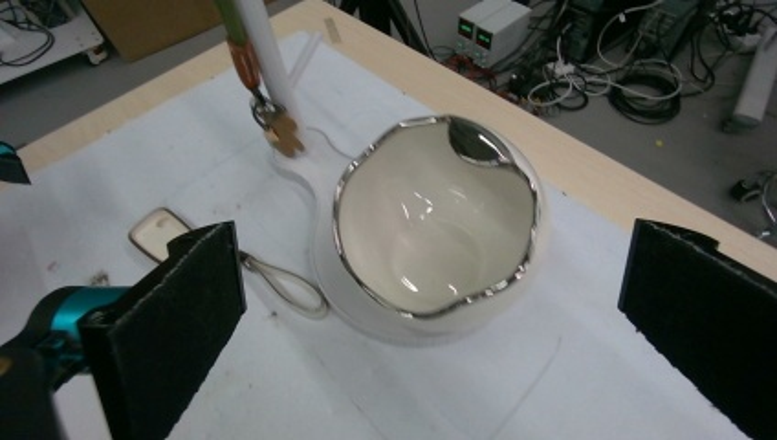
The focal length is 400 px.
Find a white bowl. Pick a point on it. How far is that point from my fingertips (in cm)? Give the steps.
Where the fingertips would meet: at (419, 242), depth ≈ 11.2 cm
White bowl: at (440, 202), depth ≈ 30.2 cm
Forward = object depth − fingertip depth = 30.2 − 11.2 = 19.0 cm
Right of the fingertips ≈ 3.1 cm
Down from the fingertips ≈ -1.9 cm
Distance = √(forward² + right² + down²) = √(19.0² + 3.1² + (-1.9)²) = 19.3 cm
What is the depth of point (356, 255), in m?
0.263
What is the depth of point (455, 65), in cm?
147.3
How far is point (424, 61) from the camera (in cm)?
49.2
